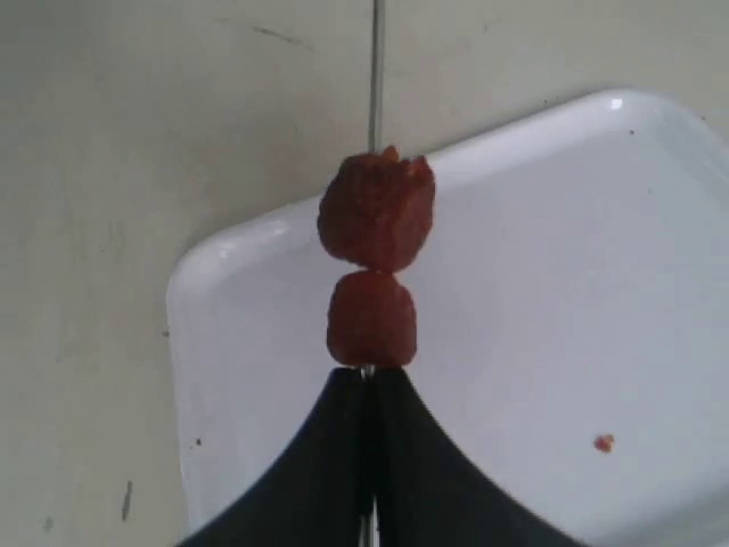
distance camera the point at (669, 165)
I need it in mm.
264 mm or so.
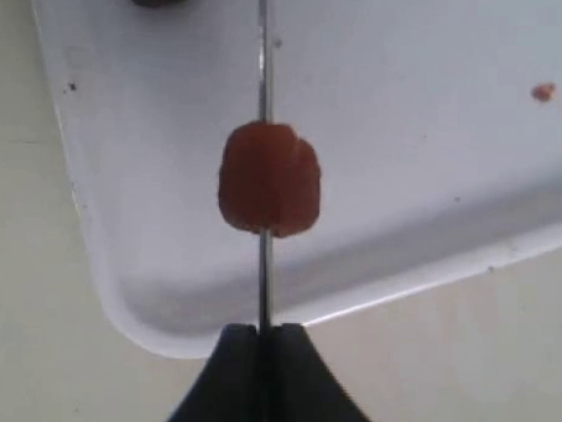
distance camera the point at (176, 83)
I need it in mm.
203 mm or so.
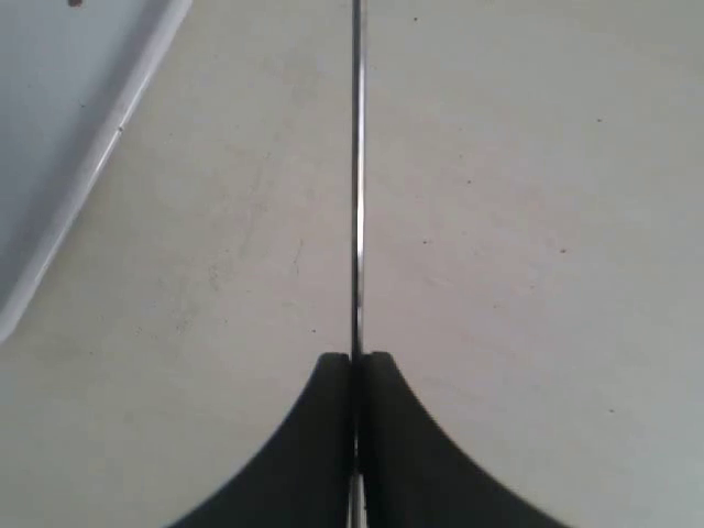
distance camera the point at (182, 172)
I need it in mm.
205 mm or so.
